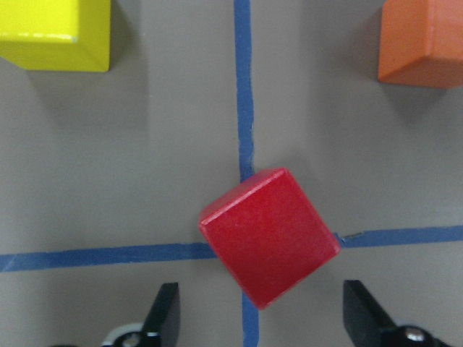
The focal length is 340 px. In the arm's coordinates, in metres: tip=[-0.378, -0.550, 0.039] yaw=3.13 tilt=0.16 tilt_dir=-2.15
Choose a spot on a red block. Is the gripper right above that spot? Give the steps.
Red block: pixel (269, 236)
Going straight down, the gripper lands at: (259, 295)
Error right in the image ≈ 0.005 m
Error up in the image ≈ 0.029 m
Image right, in the arm's axes = (cos(yaw), sin(yaw)) = (cos(3.13), sin(3.13)) = (-1.000, 0.012)
Image up, in the arm's axes = (-sin(yaw), cos(yaw)) = (-0.012, -1.000)
Move = error right × image right + error up × image up = 0.005 × (-1.000, 0.012) + 0.029 × (-0.012, -1.000) = (-0.005, -0.029) m
Goal = tip + move = (-0.378, -0.550) + (-0.005, -0.029) = (-0.383, -0.579) m
Length of the move = √((-0.005)² + (-0.029)²) = 0.029 m
Lined up (within 0.02 m)? 0.029 ≥ 0.02, so no
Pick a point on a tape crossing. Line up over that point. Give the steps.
Tape crossing: pixel (197, 251)
Going straight down, the gripper lands at: (259, 295)
Error right in the image ≈ -0.030 m
Error up in the image ≈ 0.014 m
Image right, in the arm's axes = (cos(yaw), sin(yaw)) = (cos(3.13), sin(3.13)) = (-1.000, 0.012)
Image up, in the arm's axes = (-sin(yaw), cos(yaw)) = (-0.012, -1.000)
Move = error right × image right + error up × image up = -0.030 × (-1.000, 0.012) + 0.014 × (-0.012, -1.000) = (0.030, -0.014) m
Goal = tip + move = (-0.378, -0.550) + (0.030, -0.014) = (-0.348, -0.564) m
Length of the move = √(0.030² + (-0.014)²) = 0.033 m
Lined up to begin with (within 0.02 m)? 0.033 ≥ 0.02, so no
